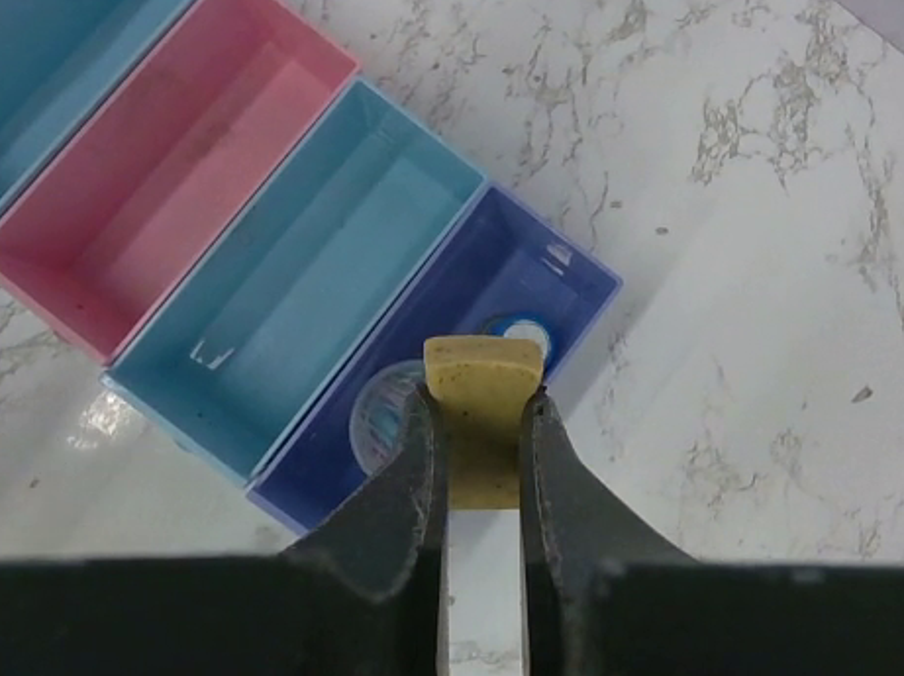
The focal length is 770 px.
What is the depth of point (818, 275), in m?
0.420
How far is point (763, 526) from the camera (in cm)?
40.5
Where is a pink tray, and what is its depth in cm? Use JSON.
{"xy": [136, 198], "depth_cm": 38.5}
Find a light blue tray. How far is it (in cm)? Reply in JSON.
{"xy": [40, 44], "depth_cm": 36.8}
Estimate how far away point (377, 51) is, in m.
0.408
